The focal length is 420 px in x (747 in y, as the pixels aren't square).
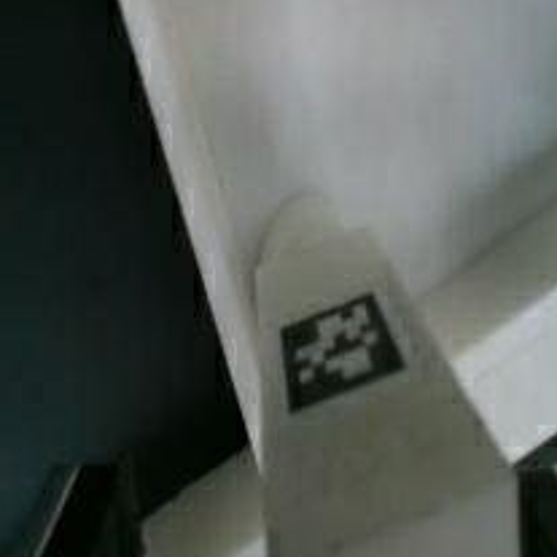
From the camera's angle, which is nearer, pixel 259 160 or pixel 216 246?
pixel 216 246

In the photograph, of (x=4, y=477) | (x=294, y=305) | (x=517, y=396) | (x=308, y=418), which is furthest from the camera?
(x=4, y=477)

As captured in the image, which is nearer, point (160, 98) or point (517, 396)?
point (160, 98)

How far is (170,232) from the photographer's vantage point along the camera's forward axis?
0.137 metres

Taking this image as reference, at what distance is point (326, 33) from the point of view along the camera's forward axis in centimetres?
12.6

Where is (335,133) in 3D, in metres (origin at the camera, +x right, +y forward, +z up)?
(0.018, 0.132, 0.025)

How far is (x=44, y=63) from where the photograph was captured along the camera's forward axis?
125 millimetres

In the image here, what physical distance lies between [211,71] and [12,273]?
7.4cm

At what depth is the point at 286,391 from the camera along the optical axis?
76 mm

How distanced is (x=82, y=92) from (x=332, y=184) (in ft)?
0.253

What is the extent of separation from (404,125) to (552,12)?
0.049 meters

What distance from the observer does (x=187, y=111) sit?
0.107m

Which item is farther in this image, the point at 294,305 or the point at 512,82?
the point at 512,82

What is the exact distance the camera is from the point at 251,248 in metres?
0.137

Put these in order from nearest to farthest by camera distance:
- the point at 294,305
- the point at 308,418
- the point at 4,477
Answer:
the point at 308,418 → the point at 294,305 → the point at 4,477

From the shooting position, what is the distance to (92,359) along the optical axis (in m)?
0.144

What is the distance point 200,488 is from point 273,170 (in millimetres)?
70

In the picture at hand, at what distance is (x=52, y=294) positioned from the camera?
139mm

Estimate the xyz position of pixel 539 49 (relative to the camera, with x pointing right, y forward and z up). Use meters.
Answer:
(0.081, 0.131, 0.040)

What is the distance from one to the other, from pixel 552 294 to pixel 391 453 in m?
0.084

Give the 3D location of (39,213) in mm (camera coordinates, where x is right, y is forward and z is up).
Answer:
(-75, 134, 11)

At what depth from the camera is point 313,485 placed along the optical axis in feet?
0.199

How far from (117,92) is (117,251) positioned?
2.8 cm
